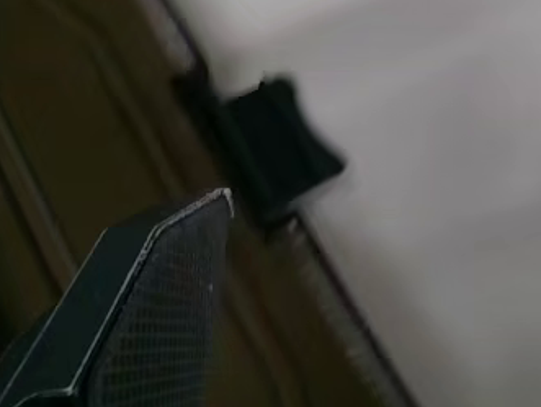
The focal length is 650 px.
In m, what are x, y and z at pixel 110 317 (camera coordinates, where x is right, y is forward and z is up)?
(-0.015, 0.067, -0.011)

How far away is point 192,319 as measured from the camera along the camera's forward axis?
0.284 ft

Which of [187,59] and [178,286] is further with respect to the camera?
[187,59]

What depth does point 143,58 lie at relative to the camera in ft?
0.602

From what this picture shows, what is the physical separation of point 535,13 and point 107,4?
0.424 feet

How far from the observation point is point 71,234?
0.170 m

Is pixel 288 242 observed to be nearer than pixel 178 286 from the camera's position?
No

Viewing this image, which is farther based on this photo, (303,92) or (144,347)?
(303,92)

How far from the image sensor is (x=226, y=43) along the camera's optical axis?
0.185 m

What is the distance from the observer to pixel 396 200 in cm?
16.9

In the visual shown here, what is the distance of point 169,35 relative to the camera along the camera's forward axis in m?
0.184

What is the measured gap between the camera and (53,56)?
7.28 inches

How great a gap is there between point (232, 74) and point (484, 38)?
77mm

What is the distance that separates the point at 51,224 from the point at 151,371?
0.107m

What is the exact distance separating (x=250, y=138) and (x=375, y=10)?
2.25 inches

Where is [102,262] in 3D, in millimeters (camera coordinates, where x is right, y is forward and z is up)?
(-18, 74, -6)

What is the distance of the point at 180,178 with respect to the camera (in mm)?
174

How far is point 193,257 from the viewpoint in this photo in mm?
88

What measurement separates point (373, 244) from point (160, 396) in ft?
0.322

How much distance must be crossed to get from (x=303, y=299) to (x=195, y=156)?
4.8cm

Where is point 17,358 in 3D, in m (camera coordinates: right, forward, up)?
(-0.024, 0.066, -0.015)
